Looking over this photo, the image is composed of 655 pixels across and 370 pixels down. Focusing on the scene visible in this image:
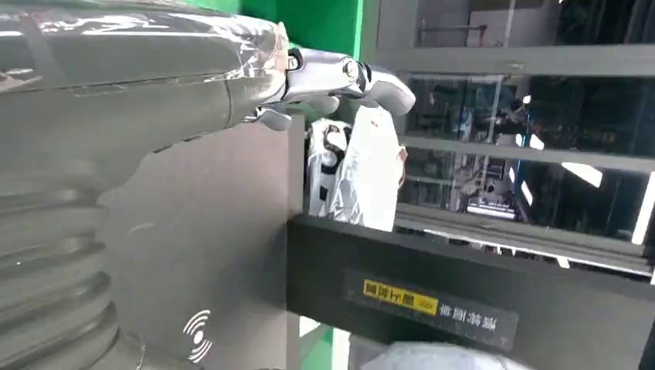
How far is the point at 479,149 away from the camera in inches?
86.57

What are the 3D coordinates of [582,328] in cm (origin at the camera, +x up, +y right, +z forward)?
(-14.0, 24.5, 32.0)

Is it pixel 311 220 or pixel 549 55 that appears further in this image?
pixel 549 55

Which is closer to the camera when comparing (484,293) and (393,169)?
(484,293)

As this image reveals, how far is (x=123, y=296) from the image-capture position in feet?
0.793

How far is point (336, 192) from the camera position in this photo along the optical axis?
0.520 metres

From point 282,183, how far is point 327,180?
113mm

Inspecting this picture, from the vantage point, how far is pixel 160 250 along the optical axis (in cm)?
26.8

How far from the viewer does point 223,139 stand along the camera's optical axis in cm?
32.2

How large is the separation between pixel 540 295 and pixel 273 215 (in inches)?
12.11

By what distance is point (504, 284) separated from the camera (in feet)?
1.129

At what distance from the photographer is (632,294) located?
0.303 meters

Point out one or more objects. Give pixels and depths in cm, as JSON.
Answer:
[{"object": "black upright panel", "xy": [463, 301], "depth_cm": 36.6}, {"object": "dark scanner plate", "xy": [225, 253], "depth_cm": 34.4}]

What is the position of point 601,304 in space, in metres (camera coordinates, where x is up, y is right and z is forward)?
(-0.112, 0.254, 0.309)

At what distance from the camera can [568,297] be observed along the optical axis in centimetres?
32.1

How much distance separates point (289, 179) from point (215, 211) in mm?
137

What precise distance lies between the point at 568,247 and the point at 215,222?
86.33 inches

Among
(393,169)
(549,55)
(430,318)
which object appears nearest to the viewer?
(430,318)
